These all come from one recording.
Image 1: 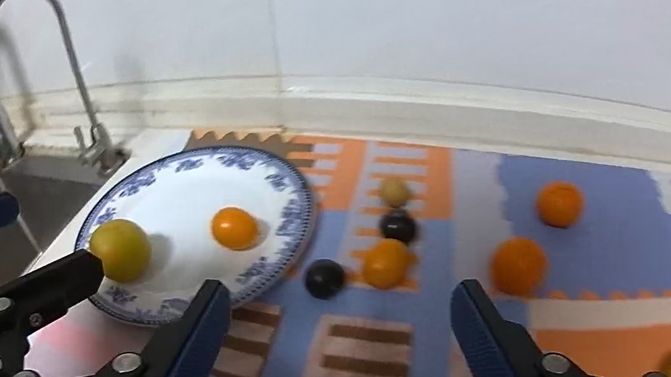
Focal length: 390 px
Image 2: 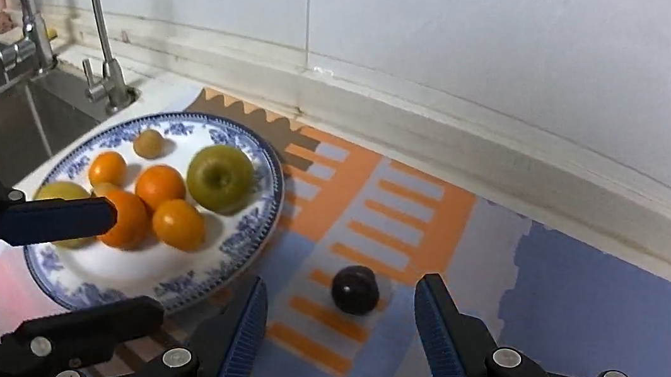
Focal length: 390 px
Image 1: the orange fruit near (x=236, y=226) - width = 4 centimetres.
